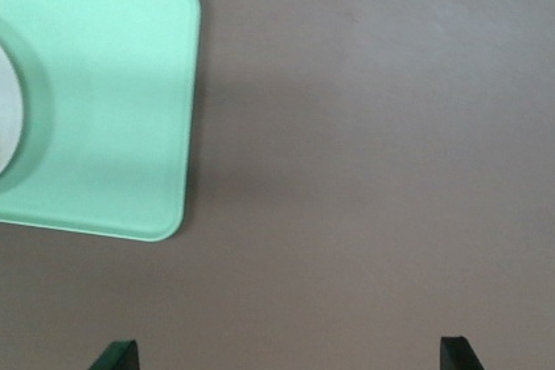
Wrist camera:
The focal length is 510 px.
lateral offset of the tray seen at <99, 38> from the gripper fingers? (Unit: mm) Positive means right. -202
Could you estimate how far the tray seen at <99, 38> is from the camera? (Unit: mm) 489
In camera terms, does the TCP go up or down to point at the tray seen at <99, 38>? up
